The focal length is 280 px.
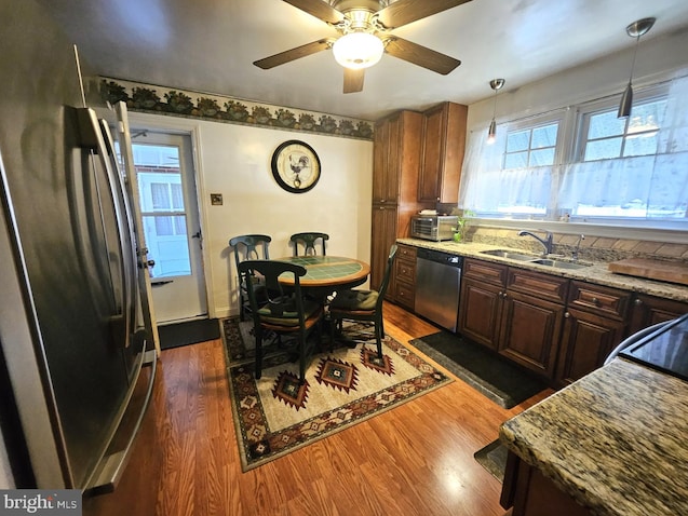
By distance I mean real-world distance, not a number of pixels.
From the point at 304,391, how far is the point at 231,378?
59cm

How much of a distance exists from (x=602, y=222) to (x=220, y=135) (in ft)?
11.6

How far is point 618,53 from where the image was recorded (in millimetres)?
2010

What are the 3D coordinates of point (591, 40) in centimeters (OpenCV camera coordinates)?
(162, -143, 184)

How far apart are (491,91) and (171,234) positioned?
11.7ft

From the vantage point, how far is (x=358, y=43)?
1.37 meters

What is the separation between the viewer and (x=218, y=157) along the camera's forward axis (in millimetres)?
2967

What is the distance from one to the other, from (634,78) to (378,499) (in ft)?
10.1

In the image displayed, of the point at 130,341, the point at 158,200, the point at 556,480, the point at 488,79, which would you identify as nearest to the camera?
the point at 556,480

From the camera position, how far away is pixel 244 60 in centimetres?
216

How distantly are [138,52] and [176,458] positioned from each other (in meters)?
2.69

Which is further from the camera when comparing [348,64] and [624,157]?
[624,157]

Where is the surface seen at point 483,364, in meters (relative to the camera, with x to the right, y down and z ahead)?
(1.16, 0.88, 2.33)

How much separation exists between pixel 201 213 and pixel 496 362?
316cm

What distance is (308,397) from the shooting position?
6.30ft

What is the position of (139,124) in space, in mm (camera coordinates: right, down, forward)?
(-1928, -1261, 2643)

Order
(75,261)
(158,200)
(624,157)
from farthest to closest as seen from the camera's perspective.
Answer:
(158,200) → (624,157) → (75,261)

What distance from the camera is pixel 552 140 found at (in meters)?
2.45

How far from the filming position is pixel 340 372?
2.18 meters

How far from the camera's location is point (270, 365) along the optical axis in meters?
2.28

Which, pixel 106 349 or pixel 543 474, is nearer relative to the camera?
pixel 543 474

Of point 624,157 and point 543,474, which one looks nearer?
point 543,474

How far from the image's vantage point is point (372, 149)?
3.80 meters
